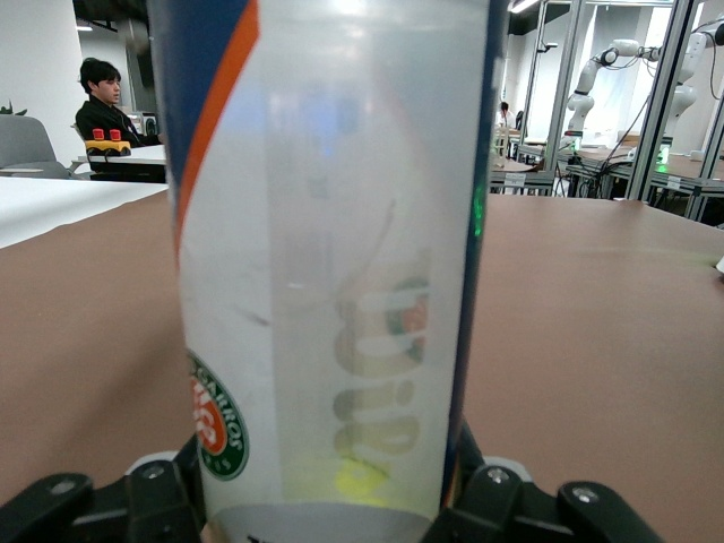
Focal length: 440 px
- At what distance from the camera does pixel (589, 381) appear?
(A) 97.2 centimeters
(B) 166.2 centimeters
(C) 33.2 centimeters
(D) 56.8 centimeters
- (C)
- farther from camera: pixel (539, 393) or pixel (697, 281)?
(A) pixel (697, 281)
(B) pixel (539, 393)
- (A)
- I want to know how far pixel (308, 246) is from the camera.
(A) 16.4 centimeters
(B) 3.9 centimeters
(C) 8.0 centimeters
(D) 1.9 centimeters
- (C)
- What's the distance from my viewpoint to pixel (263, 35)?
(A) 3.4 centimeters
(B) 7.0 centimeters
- (B)
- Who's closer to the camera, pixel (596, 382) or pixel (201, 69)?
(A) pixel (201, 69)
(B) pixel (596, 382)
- (A)
